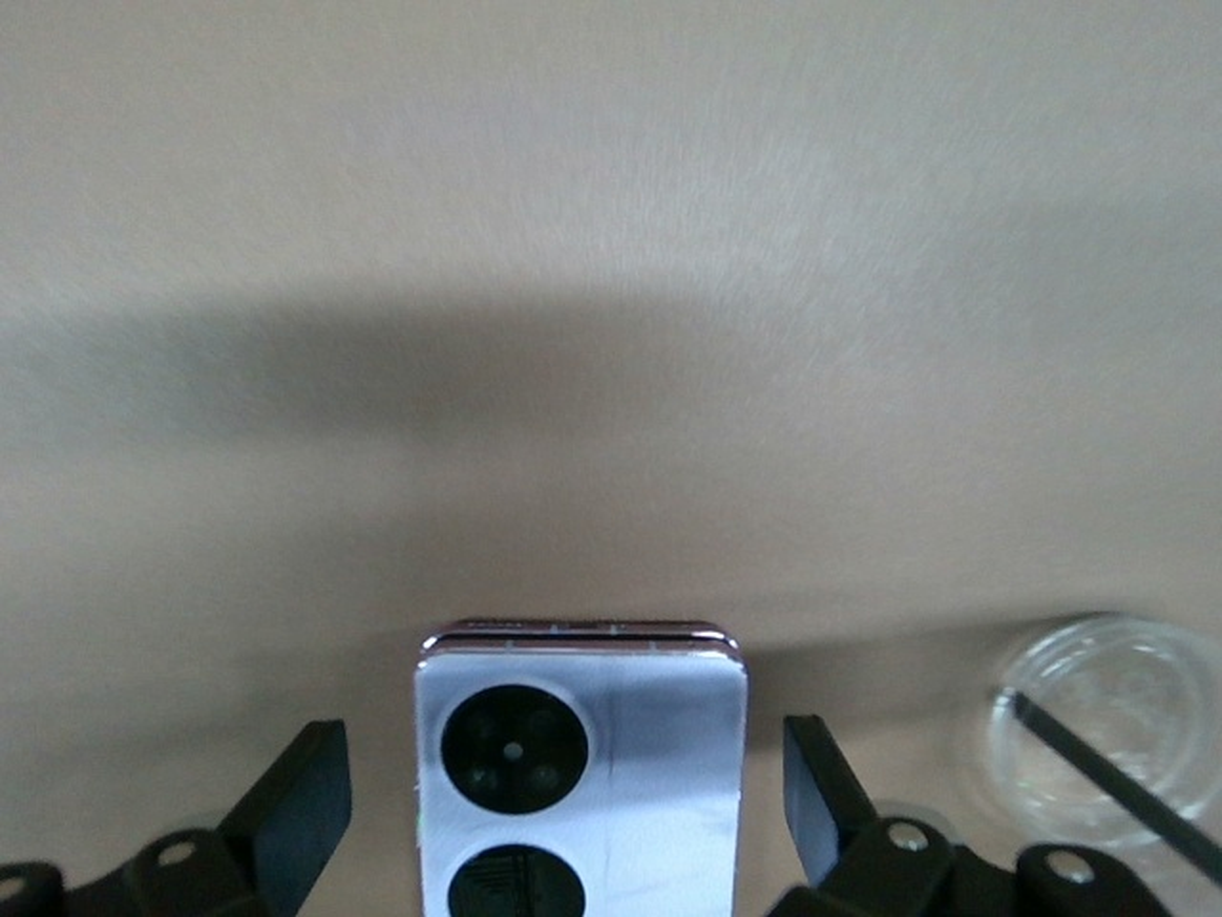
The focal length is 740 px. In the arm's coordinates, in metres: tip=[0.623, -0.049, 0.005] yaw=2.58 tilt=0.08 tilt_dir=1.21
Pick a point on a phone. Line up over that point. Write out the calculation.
Phone: pixel (579, 744)
Going straight down, the gripper lands at: (566, 729)
Offset right in the image ≈ 0.003 m
Offset up in the image ≈ -0.004 m
Image right, in the arm's axes = (cos(yaw), sin(yaw)) = (cos(2.58), sin(2.58)) = (-0.846, 0.533)
Image up, in the arm's axes = (-sin(yaw), cos(yaw)) = (-0.533, -0.846)
Move = offset right × image right + offset up × image up = 0.003 × (-0.846, 0.533) + (-0.004) × (-0.533, -0.846) = (0.000, 0.005) m
Goal = tip + move = (0.623, -0.049) + (0.000, 0.005) = (0.623, -0.044) m
Distance to move = √(0.000² + 0.005²) = 0.005 m
Lined up before the move (within 0.02 m)? 0.005 < 0.02, so yes
